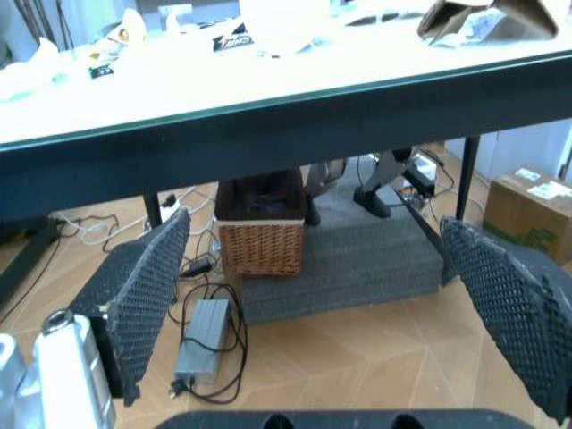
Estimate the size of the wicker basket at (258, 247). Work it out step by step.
Physical size: about 28.6 cm
Edges: (222, 247), (301, 247)
Apparent size = 301 - 222 = 79 px
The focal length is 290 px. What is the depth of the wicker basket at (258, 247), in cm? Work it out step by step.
Depth = focal length * physical size / apparent size = 290 * 28.6 / 79 = 105.0 cm
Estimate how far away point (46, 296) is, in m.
1.32
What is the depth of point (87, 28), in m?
2.19
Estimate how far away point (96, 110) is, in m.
0.22
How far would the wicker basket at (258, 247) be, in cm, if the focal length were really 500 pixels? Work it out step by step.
Depth = focal length * physical size / apparent size = 500 * 28.6 / 79 = 181.0 cm
